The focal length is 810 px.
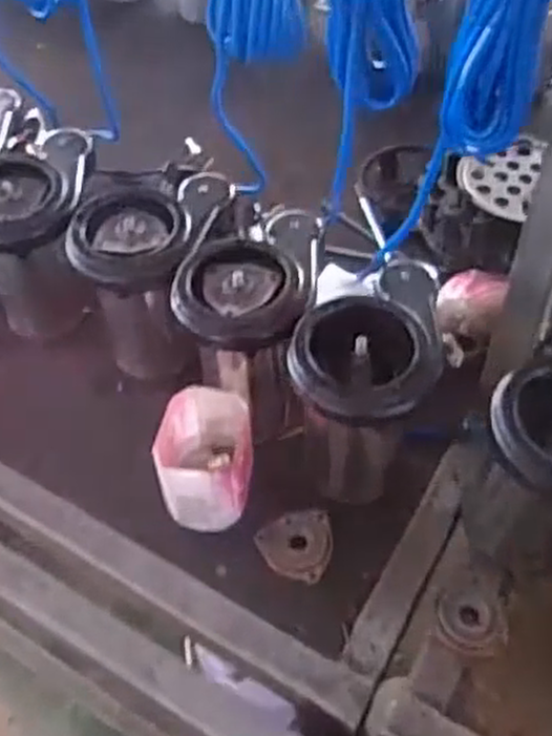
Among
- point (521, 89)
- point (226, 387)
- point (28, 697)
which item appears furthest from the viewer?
point (28, 697)

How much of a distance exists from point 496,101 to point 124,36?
102.0 cm

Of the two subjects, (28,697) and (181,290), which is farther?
(28,697)

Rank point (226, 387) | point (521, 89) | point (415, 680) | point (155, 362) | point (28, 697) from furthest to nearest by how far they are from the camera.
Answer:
1. point (28, 697)
2. point (155, 362)
3. point (226, 387)
4. point (415, 680)
5. point (521, 89)

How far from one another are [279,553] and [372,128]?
1.833 feet

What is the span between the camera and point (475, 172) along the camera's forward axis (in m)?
0.812

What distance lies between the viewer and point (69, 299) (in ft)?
2.861

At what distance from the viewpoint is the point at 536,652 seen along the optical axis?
688mm

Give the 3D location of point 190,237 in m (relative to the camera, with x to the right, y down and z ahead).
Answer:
(-0.078, -0.119, 0.734)

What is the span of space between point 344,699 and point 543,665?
0.167 meters

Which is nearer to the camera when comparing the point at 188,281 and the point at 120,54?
the point at 188,281

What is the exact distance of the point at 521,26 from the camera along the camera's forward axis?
1.638 feet

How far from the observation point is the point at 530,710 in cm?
66.2

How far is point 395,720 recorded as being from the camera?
0.659 meters

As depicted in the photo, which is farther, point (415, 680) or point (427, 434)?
point (427, 434)

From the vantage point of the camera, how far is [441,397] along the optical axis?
2.660 ft

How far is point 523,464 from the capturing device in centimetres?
59.1

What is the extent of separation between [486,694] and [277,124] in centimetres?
78.7

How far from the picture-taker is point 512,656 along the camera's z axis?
0.681 metres

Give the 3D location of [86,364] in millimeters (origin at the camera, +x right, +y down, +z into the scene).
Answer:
(-202, -4, 865)

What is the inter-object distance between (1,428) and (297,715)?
41.1 centimetres

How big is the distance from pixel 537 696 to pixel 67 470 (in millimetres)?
483

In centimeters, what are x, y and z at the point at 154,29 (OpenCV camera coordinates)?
(-21.0, -58.6, 137.3)
